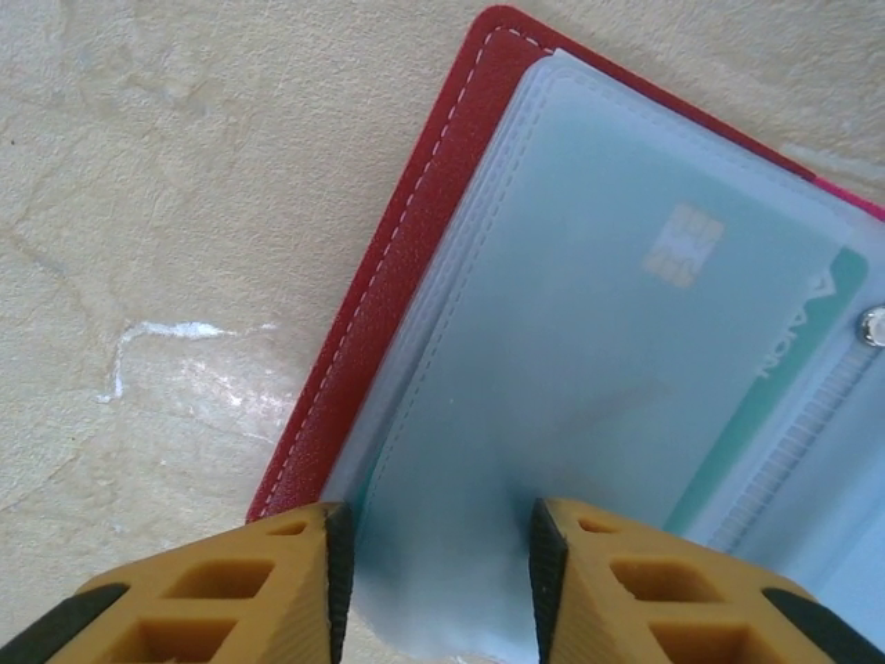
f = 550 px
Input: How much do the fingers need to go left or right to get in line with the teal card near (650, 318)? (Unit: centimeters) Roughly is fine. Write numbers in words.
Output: three centimetres to the right
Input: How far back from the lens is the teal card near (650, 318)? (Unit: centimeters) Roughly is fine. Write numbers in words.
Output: nine centimetres
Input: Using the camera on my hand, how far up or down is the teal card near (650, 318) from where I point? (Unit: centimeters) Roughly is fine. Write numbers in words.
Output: four centimetres up
